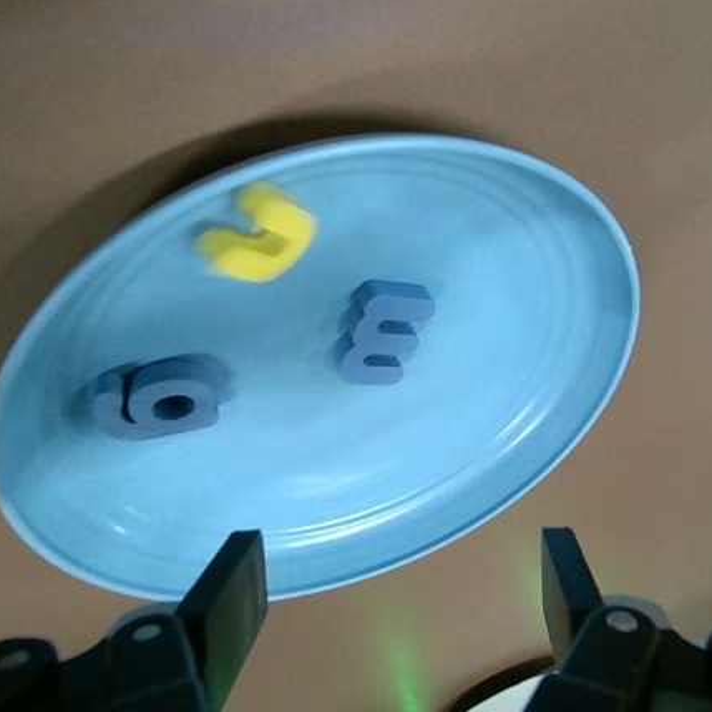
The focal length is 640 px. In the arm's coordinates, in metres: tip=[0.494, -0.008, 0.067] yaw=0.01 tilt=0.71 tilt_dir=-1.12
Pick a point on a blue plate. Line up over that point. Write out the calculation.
Blue plate: pixel (356, 478)
Where the gripper would land: (345, 385)
Offset right in the picture ≈ -0.002 m
Offset up in the picture ≈ -0.059 m
Picture right, in the arm's axes = (cos(yaw), sin(yaw)) = (cos(0.01), sin(0.01)) = (1.000, 0.010)
Picture up, in the arm's axes = (-sin(yaw), cos(yaw)) = (-0.010, 1.000)
Move = offset right * picture right + offset up * picture up = -0.002 * (1.000, 0.010) + (-0.059) * (-0.010, 1.000) = (-0.001, -0.059) m
Target = tip + move = (0.494, -0.008) + (-0.001, -0.059) = (0.493, -0.067) m
Length of the move = sqrt((-0.001)^2 + (-0.059)^2) = 0.059 m
Lined up before moving (within 0.02 m)? 0.059 >= 0.02, so no
